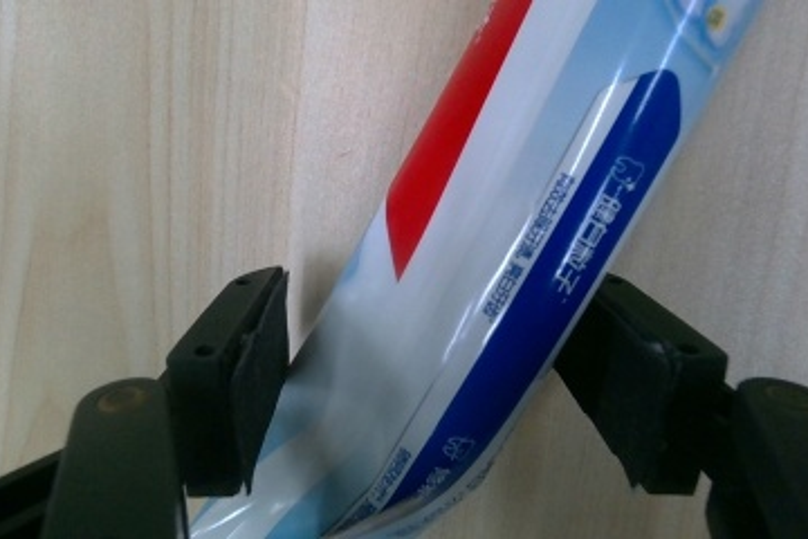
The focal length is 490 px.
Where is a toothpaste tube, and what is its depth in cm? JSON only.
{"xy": [573, 97], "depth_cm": 7.2}
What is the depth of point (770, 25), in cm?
9.7
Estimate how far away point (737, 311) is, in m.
0.10
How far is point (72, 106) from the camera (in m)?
0.12
